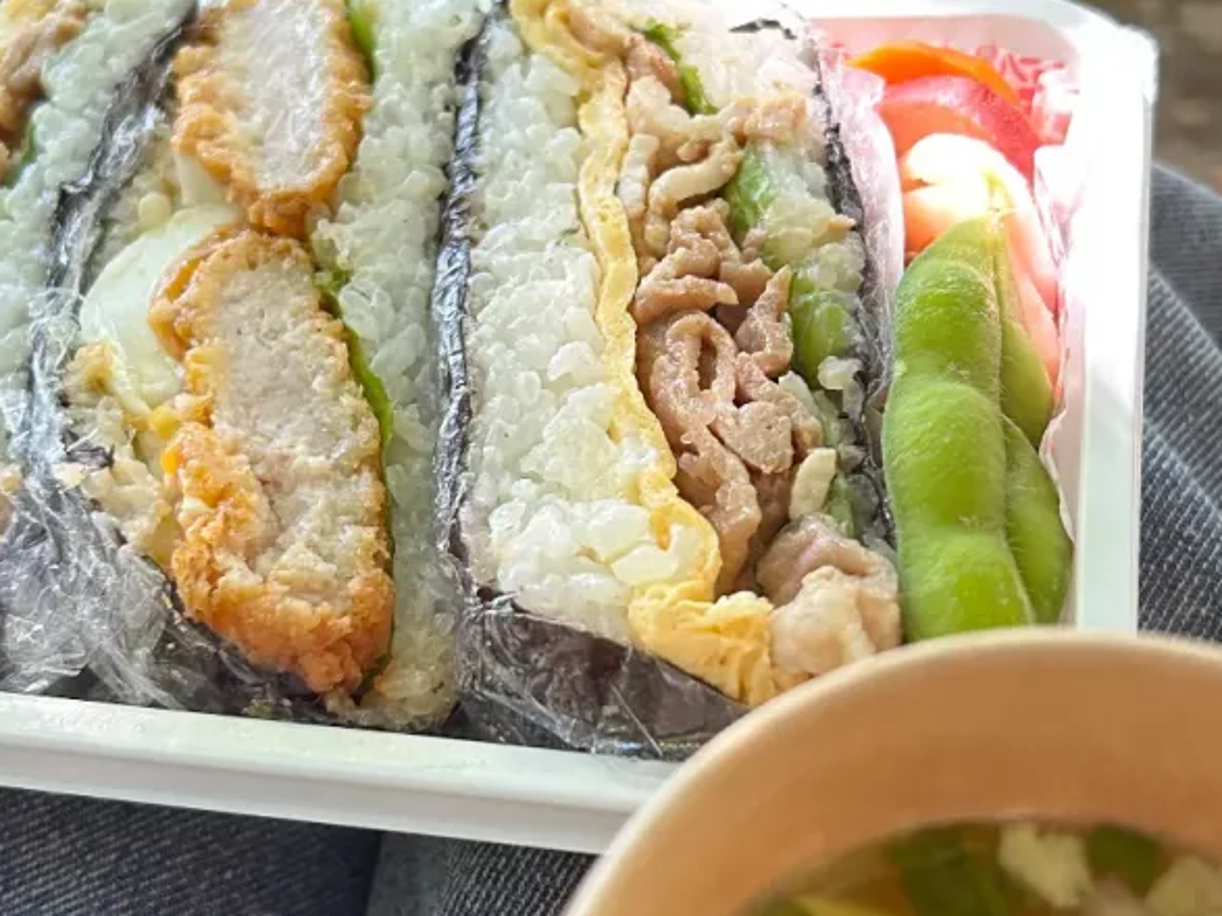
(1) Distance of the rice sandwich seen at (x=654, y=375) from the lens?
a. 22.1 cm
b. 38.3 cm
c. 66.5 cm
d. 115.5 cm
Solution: b. 38.3 cm
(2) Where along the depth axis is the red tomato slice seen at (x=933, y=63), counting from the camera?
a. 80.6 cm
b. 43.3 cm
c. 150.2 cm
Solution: b. 43.3 cm
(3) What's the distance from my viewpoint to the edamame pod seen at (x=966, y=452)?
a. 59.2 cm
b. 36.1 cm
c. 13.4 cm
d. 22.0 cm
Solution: b. 36.1 cm
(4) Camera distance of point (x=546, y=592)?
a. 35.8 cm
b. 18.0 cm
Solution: a. 35.8 cm
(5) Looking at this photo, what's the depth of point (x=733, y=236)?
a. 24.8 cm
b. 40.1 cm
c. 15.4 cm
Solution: b. 40.1 cm
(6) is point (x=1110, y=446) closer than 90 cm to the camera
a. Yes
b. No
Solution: a. Yes
